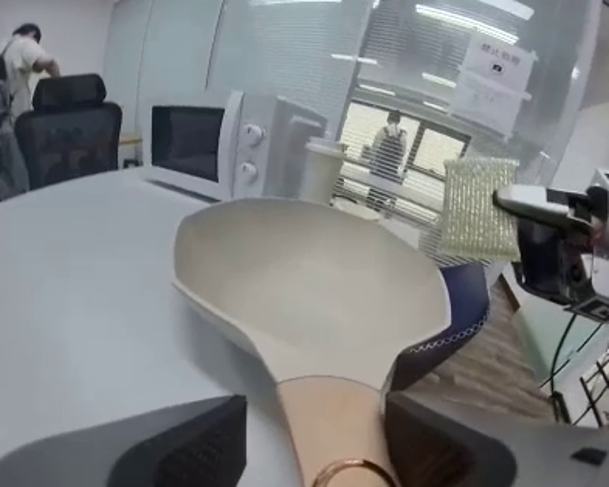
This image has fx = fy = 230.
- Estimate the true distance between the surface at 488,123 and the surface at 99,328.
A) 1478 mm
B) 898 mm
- A
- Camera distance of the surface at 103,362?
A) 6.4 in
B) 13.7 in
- A
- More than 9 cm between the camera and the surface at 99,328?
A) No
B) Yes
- B
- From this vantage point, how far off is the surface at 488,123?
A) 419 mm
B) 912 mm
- B
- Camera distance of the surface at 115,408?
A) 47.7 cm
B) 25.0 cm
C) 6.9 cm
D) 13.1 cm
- D
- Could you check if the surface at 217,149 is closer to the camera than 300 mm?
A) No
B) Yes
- A
